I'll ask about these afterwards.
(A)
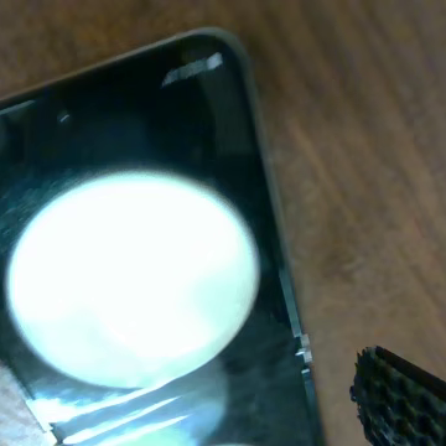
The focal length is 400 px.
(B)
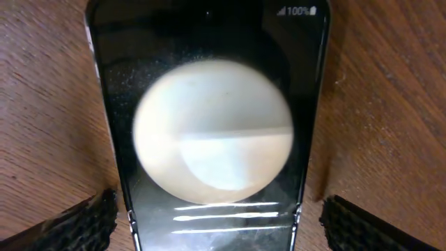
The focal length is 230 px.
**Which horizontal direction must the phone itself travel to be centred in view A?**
Right

